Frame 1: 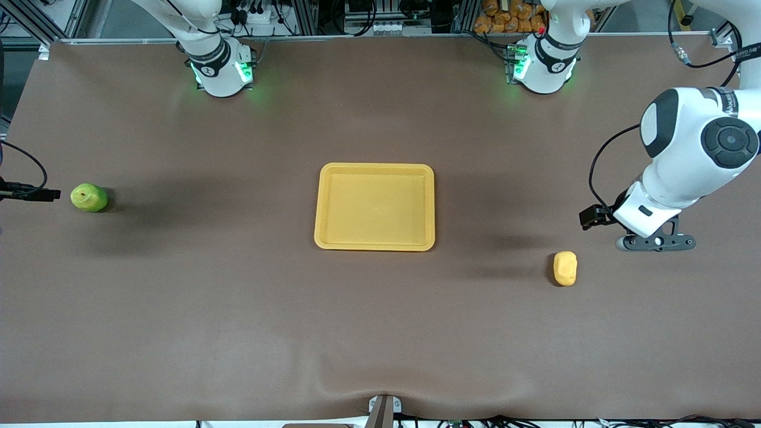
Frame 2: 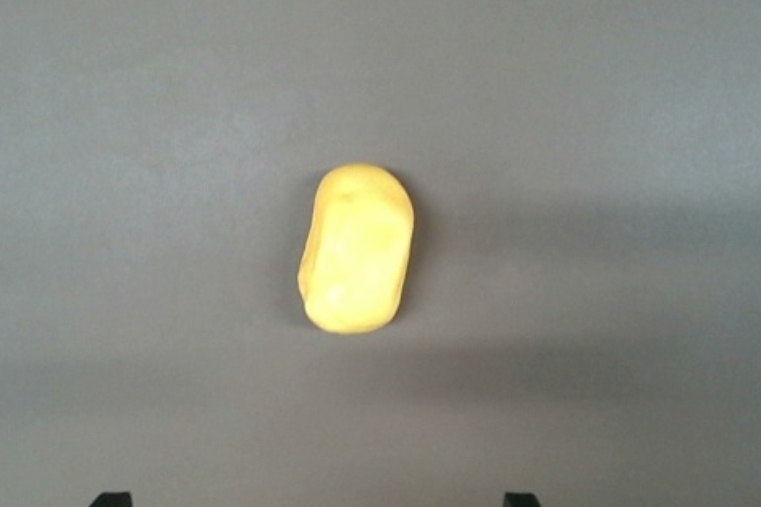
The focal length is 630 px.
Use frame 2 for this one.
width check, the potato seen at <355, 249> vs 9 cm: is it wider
no
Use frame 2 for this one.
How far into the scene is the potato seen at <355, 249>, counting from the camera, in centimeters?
31.4 cm
